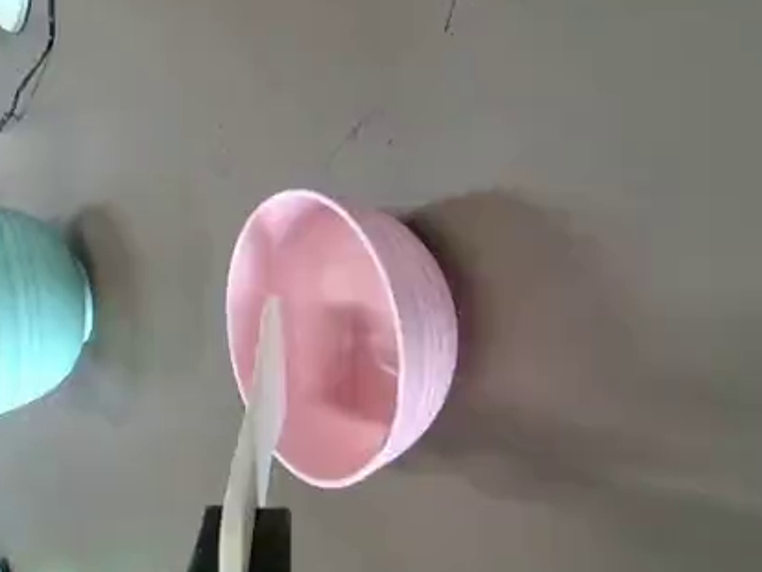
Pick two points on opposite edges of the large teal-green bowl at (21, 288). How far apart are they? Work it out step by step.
True span: about 16.4 cm
Edge pixels: (10, 211), (37, 398)
Span in the image = sqrt((37 - 10)^2 + (398 - 211)^2) = 189 px
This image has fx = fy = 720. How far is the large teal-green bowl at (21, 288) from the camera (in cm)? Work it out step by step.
Depth = focal length * true span / span in the image = 720 * 16.4 / 189 = 62.5 cm
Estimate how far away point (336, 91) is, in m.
0.343
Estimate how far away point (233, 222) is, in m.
0.436
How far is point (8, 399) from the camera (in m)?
0.595
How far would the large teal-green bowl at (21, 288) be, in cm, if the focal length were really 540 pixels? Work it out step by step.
Depth = focal length * true span / span in the image = 540 * 16.4 / 189 = 46.9 cm
